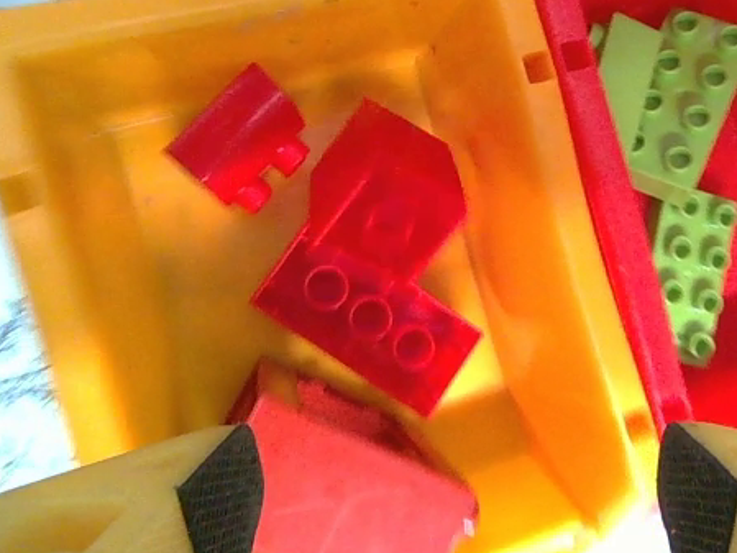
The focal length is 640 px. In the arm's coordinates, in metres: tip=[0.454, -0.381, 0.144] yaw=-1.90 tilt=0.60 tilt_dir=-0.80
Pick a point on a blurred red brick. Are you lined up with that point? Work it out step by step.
Blurred red brick: pixel (352, 507)
Where the gripper would land if lowered vertically: (357, 363)
Offset right in the image ≈ -0.008 m
Offset up in the image ≈ -0.026 m
Image right, in the arm's axes = (cos(yaw), sin(yaw)) = (cos(-1.90), sin(-1.90)) = (-0.323, -0.946)
Image up, in the arm's axes = (-sin(yaw), cos(yaw)) = (0.946, -0.323)
Move = offset right × image right + offset up × image up = -0.008 × (-0.323, -0.946) + (-0.026) × (0.946, -0.323) = (-0.022, 0.016) m
Goal = tip + move = (0.454, -0.381) + (-0.022, 0.016) = (0.432, -0.365) m
Length of the move = √((-0.022)² + 0.016²) = 0.027 m
Lined up (within 0.02 m)? 0.027 ≥ 0.02, so no
